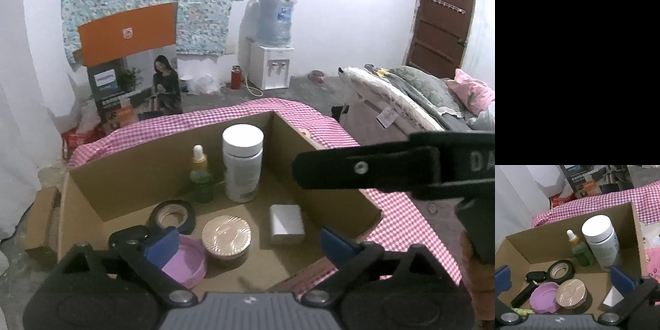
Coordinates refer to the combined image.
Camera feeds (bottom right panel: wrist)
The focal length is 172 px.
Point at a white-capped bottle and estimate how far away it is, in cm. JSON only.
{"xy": [601, 241], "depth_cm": 27.9}
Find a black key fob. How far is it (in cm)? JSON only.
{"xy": [536, 276], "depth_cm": 40.1}
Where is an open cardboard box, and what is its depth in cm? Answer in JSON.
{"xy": [517, 252], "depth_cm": 43.8}
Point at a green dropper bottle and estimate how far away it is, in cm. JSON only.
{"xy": [579, 249], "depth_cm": 34.5}
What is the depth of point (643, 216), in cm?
39.8
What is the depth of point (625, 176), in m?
1.097
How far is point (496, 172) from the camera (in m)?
1.408
